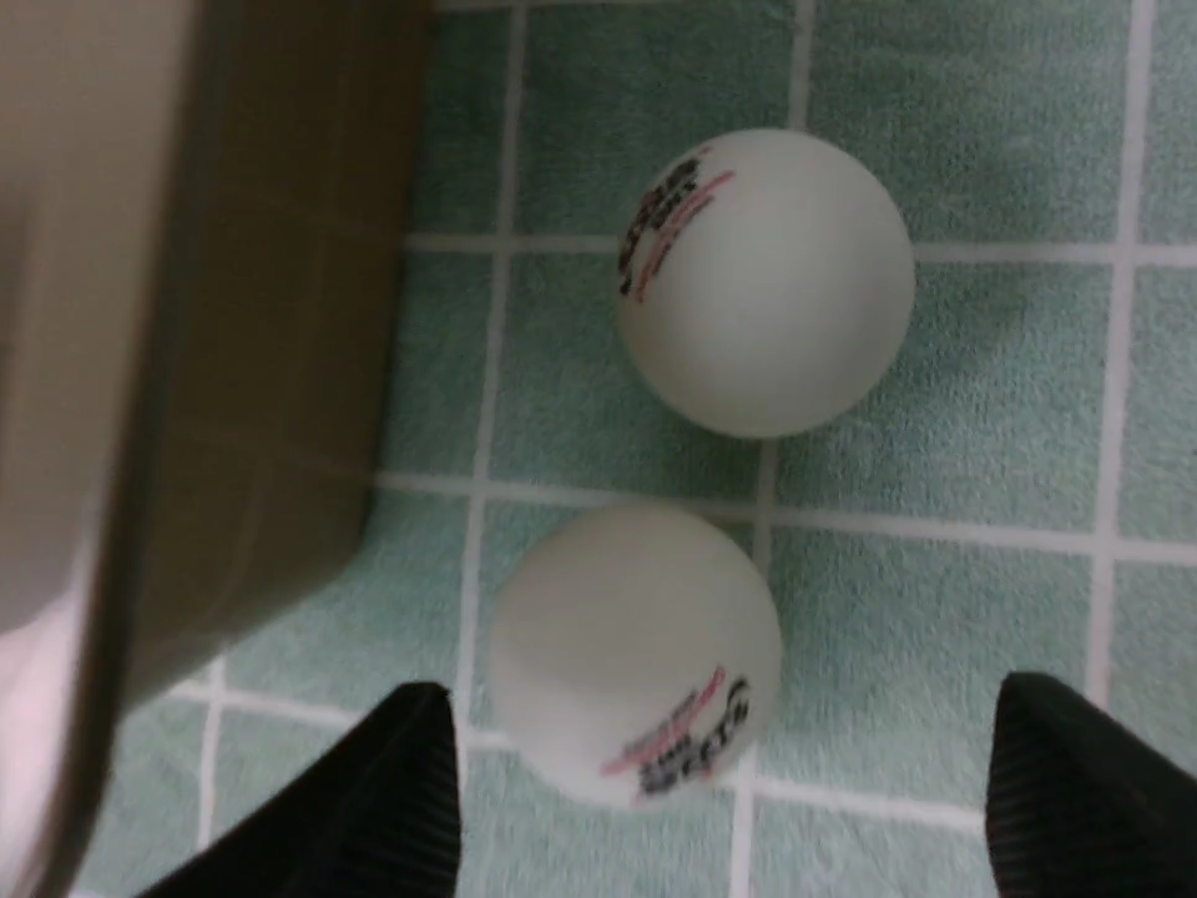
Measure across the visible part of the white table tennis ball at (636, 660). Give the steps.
True size ≈ 4.1 cm
Opposite edges: (551, 534), (715, 775)
Size in pixels = √((715 - 551)² + (775 - 534)²) = 292 px
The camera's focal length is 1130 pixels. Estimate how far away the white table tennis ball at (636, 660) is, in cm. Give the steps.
Depth = focal length · true size / size in pixels = 1130 · 4.1 / 292 = 15.9 cm
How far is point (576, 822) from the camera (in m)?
0.191
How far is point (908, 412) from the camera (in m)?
0.180
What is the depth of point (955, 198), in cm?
18.0
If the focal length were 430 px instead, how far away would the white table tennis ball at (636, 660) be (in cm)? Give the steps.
Depth = focal length · true size / size in pixels = 430 · 4.1 / 292 = 6.0 cm
